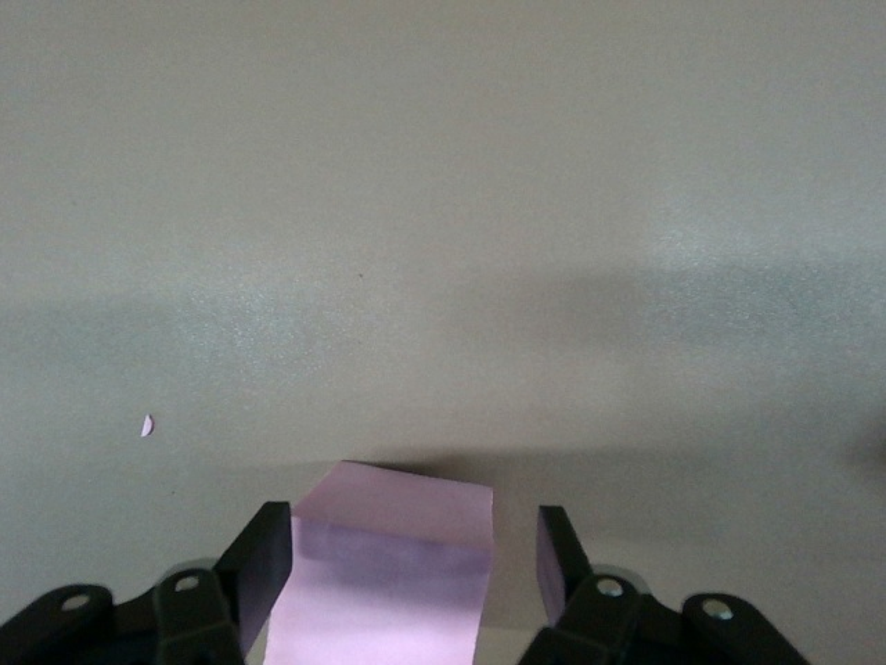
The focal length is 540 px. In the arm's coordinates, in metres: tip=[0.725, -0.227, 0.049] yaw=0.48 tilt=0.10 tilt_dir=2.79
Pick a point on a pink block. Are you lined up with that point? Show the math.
Pink block: pixel (389, 570)
Going straight down, the gripper lands at: (413, 541)
Error right in the picture ≈ -0.006 m
Error up in the picture ≈ -0.005 m
Picture right, in the arm's axes = (cos(yaw), sin(yaw)) = (cos(0.48), sin(0.48)) = (0.887, 0.462)
Picture up, in the arm's axes = (-sin(yaw), cos(yaw)) = (-0.462, 0.887)
Move = error right × picture right + error up × picture up = -0.006 × (0.887, 0.462) + (-0.005) × (-0.462, 0.887) = (-0.003, -0.007) m
New position = tip + move = (0.725, -0.227) + (-0.003, -0.007) = (0.722, -0.234) m
Length of the move = √((-0.003)² + (-0.007)²) = 0.008 m
Lined up (within 0.02 m)? 0.008 < 0.02, so yes
